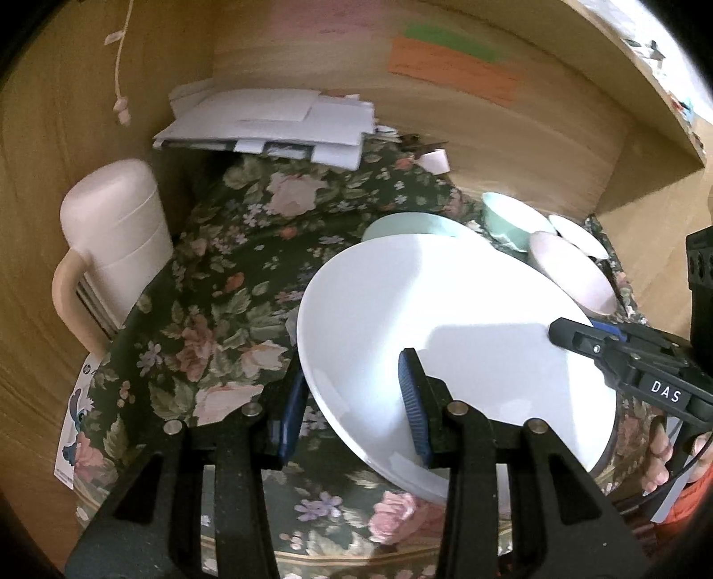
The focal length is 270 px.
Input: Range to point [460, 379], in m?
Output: Somewhere near 0.133 m.
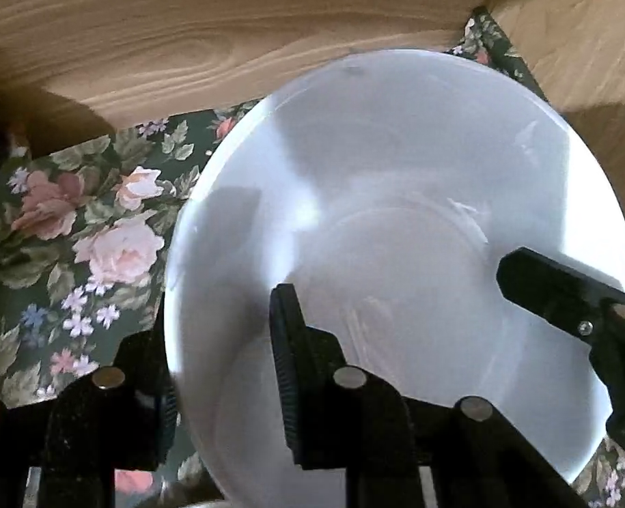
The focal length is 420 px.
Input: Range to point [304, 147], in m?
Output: Somewhere near 0.117 m.
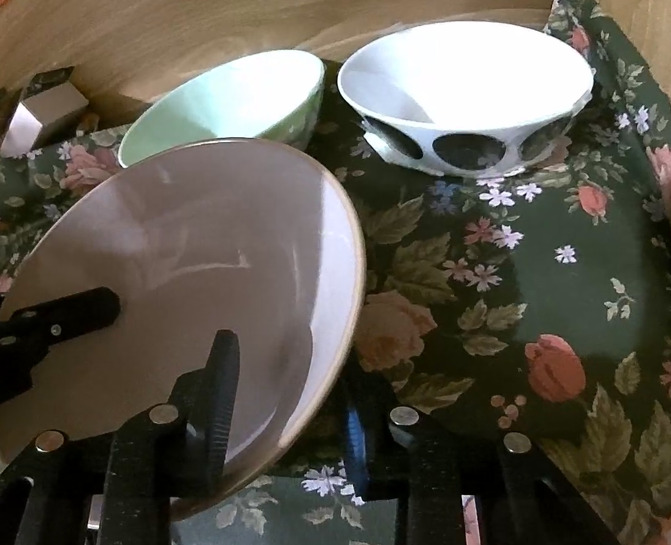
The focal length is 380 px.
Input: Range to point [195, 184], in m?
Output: Somewhere near 0.163 m.
